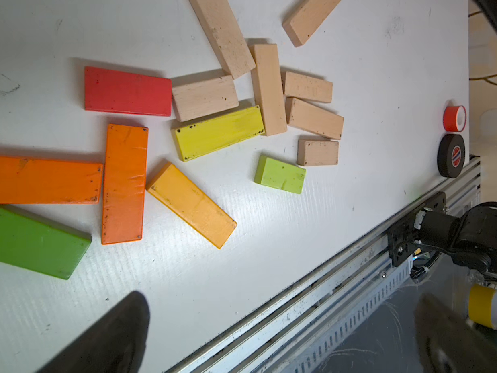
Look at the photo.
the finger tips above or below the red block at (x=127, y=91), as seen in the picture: below
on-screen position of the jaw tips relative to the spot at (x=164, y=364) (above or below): above
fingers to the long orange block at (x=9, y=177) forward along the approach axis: 3.4 inches
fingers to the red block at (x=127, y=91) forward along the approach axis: 5.7 inches
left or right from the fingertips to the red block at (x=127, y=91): left
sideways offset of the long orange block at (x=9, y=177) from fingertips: left 7.0 inches
